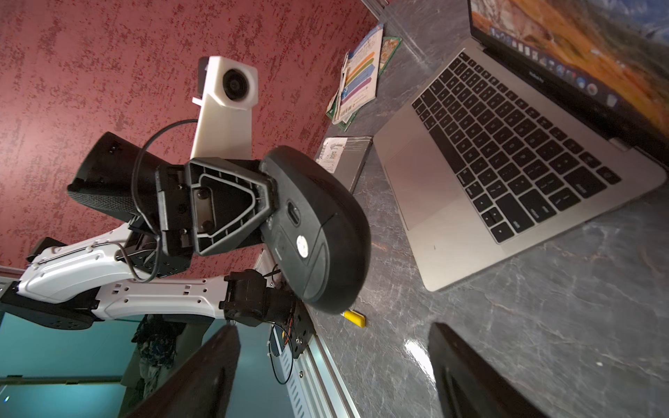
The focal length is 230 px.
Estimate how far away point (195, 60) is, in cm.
57.1
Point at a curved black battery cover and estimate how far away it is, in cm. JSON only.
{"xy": [317, 238], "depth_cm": 10.6}
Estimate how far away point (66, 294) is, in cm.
31.9
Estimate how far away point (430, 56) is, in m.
0.44
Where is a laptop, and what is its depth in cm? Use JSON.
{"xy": [526, 141], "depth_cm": 25.4}
